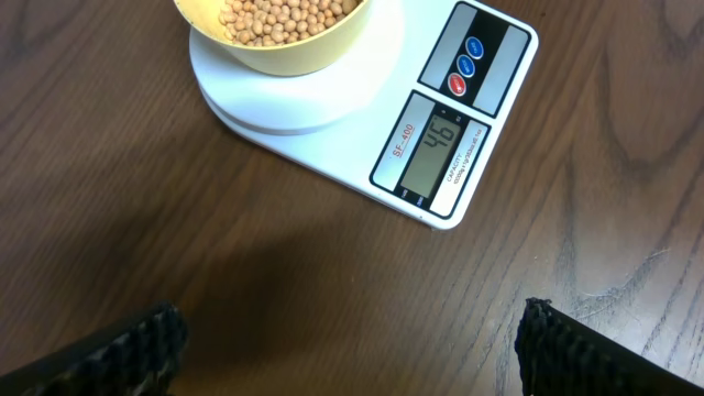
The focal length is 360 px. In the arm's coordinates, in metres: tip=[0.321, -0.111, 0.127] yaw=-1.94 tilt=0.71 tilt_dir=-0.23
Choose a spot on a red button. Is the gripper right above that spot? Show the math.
Red button: at (455, 81)
Spot straight below the gripper: (377, 304)
Offset right in the image ≈ 0.052 m
Offset up in the image ≈ 0.139 m
Image right, in the arm's axes = (cos(yaw), sin(yaw)) = (cos(-1.94), sin(-1.94)) = (-0.361, -0.933)
Image up, in the arm's axes = (-sin(yaw), cos(yaw)) = (0.933, -0.361)
Move = offset right · image right + offset up · image up = 0.052 · (-0.361, -0.933) + 0.139 · (0.933, -0.361) = (0.111, -0.099) m
Target = tip + move = (0.321, -0.111) + (0.111, -0.099) = (0.432, -0.210) m
Distance to move = √(0.111² + (-0.099)²) = 0.149 m
Lined up (within 0.02 m)? 0.149 ≥ 0.02, so no
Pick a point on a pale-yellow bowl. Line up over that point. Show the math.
Pale-yellow bowl: at (299, 58)
Spot straight below the gripper: (377, 304)
Offset right in the image ≈ -0.037 m
Offset up in the image ≈ 0.128 m
Image right, in the arm's axes = (cos(yaw), sin(yaw)) = (cos(-1.94), sin(-1.94)) = (-0.361, -0.933)
Image up, in the arm's axes = (-sin(yaw), cos(yaw)) = (0.933, -0.361)
Move = offset right · image right + offset up · image up = -0.037 · (-0.361, -0.933) + 0.128 · (0.933, -0.361) = (0.133, -0.012) m
Target = tip + move = (0.321, -0.111) + (0.133, -0.012) = (0.454, -0.123) m
Distance to move = √(0.133² + (-0.012)²) = 0.134 m
Lined up before moving (within 0.02 m)? 0.134 ≥ 0.02, so no
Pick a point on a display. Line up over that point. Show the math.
Display: at (441, 133)
Spot straight below the gripper: (377, 304)
Offset right in the image ≈ 0.042 m
Offset up in the image ≈ 0.104 m
Image right, in the arm's axes = (cos(yaw), sin(yaw)) = (cos(-1.94), sin(-1.94)) = (-0.361, -0.933)
Image up, in the arm's axes = (-sin(yaw), cos(yaw)) = (0.933, -0.361)
Move = offset right · image right + offset up · image up = 0.042 · (-0.361, -0.933) + 0.104 · (0.933, -0.361) = (0.082, -0.077) m
Target = tip + move = (0.321, -0.111) + (0.082, -0.077) = (0.403, -0.188) m
Distance to move = √(0.082² + (-0.077)²) = 0.112 m
Lined up before moving (within 0.02 m)? 0.112 ≥ 0.02, so no
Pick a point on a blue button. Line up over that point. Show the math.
Blue button: at (475, 48)
Spot straight below the gripper: (377, 304)
Offset right in the image ≈ 0.067 m
Offset up in the image ≈ 0.163 m
Image right, in the arm's axes = (cos(yaw), sin(yaw)) = (cos(-1.94), sin(-1.94)) = (-0.361, -0.933)
Image up, in the arm's axes = (-sin(yaw), cos(yaw)) = (0.933, -0.361)
Move = offset right · image right + offset up · image up = 0.067 · (-0.361, -0.933) + 0.163 · (0.933, -0.361) = (0.128, -0.121) m
Target = tip + move = (0.321, -0.111) + (0.128, -0.121) = (0.449, -0.232) m
Distance to move = √(0.128² + (-0.121)²) = 0.176 m
Lined up before moving (within 0.02 m)? 0.176 ≥ 0.02, so no
